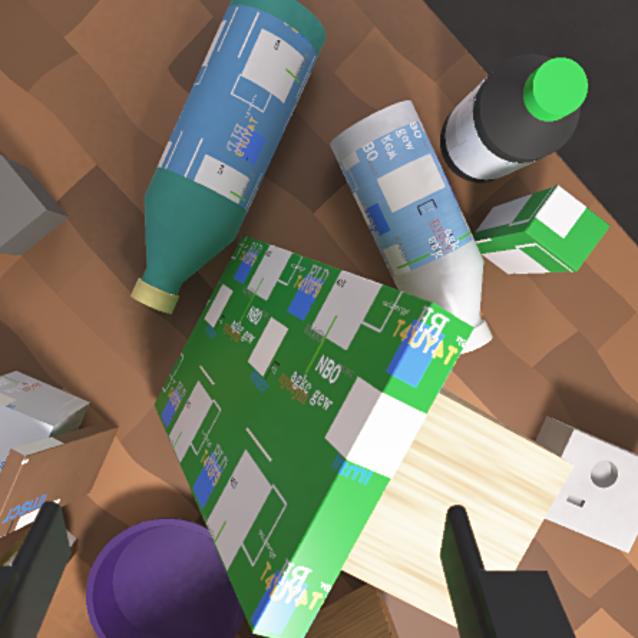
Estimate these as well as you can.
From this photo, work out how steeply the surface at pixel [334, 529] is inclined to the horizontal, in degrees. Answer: 21
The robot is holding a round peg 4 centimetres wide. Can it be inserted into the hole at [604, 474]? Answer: No.
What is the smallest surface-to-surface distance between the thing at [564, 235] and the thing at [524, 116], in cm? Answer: 2
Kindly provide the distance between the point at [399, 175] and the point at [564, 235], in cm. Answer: 11
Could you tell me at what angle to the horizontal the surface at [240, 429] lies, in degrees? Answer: 69
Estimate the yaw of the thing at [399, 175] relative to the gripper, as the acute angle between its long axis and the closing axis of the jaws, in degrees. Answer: 63
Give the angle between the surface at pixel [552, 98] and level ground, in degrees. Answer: 0
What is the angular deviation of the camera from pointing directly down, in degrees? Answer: 5
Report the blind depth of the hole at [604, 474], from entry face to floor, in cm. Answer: 1
